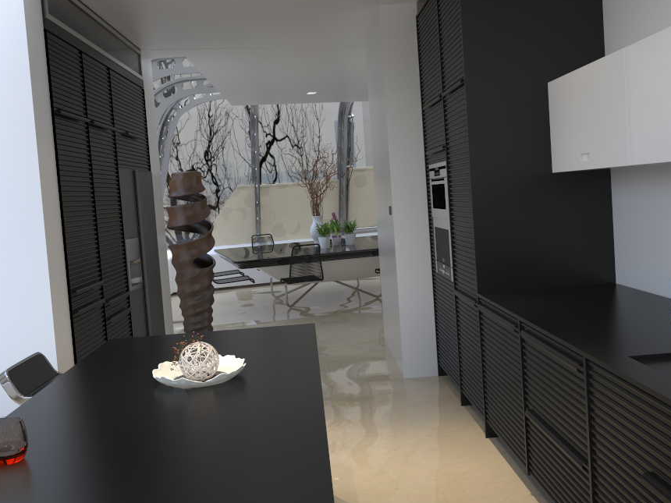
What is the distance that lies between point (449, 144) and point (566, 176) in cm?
81

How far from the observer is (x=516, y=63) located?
392 cm

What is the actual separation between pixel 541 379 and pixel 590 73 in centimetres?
150

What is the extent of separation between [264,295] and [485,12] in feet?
24.3

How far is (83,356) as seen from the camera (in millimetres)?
4230

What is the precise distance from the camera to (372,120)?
21.4 feet

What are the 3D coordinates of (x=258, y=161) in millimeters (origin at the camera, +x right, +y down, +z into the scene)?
(-1285, -1501, 11527)

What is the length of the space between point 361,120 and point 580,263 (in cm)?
847

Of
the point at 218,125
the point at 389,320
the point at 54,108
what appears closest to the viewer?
the point at 54,108

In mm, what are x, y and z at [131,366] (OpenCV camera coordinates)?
(-818, 459, 2782)

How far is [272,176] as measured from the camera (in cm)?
1200

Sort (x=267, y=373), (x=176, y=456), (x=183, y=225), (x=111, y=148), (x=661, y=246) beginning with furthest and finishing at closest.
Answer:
1. (x=183, y=225)
2. (x=111, y=148)
3. (x=661, y=246)
4. (x=267, y=373)
5. (x=176, y=456)

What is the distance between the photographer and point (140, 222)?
18.7ft

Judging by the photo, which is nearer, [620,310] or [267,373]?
[267,373]

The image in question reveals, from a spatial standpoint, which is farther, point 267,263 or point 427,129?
point 267,263

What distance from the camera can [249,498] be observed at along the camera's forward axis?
4.85 feet

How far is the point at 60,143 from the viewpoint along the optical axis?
4.07 metres

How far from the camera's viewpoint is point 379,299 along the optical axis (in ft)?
31.4

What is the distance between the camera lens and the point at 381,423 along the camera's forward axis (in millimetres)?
4462

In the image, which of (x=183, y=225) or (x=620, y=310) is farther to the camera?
(x=183, y=225)

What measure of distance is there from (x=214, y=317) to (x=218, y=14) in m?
4.67

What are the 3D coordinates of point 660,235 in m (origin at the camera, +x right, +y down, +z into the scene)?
(1.64, -0.08, 3.50)

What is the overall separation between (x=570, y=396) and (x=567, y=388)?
1.3 inches
